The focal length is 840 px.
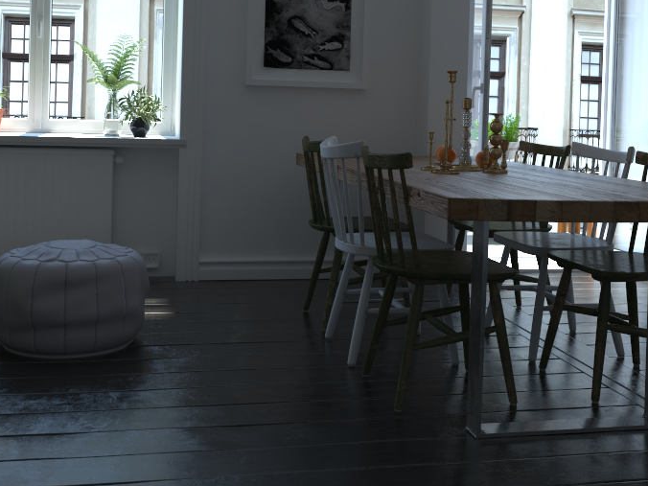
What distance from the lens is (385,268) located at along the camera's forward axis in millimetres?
2816

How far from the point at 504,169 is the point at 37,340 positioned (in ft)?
6.46

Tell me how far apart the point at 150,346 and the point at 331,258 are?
63.5 inches

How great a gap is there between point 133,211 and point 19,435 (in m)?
2.28

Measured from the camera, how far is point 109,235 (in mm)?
4552

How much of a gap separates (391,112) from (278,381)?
7.21 feet

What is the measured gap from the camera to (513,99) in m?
13.7

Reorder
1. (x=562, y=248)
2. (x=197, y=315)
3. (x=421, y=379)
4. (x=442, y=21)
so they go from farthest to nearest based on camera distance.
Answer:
(x=442, y=21)
(x=197, y=315)
(x=562, y=248)
(x=421, y=379)

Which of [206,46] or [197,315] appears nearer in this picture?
[197,315]

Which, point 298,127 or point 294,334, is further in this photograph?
point 298,127

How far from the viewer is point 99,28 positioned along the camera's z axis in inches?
189

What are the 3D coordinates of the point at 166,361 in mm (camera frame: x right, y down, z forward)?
(-585, 435, 3211)

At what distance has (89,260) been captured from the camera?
3.22 metres

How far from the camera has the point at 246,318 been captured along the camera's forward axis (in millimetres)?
3876

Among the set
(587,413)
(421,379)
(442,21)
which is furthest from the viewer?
(442,21)

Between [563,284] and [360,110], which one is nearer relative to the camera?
[563,284]

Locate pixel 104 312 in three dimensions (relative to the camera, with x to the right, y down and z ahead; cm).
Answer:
(-82, 25, 320)

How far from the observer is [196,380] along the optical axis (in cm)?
302

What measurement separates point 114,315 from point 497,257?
3.03 meters

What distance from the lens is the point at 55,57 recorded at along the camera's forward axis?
4.77 meters

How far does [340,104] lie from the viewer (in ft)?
15.4

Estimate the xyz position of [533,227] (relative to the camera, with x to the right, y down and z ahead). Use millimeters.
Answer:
(953, -73, 3888)

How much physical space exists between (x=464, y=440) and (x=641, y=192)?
98 centimetres
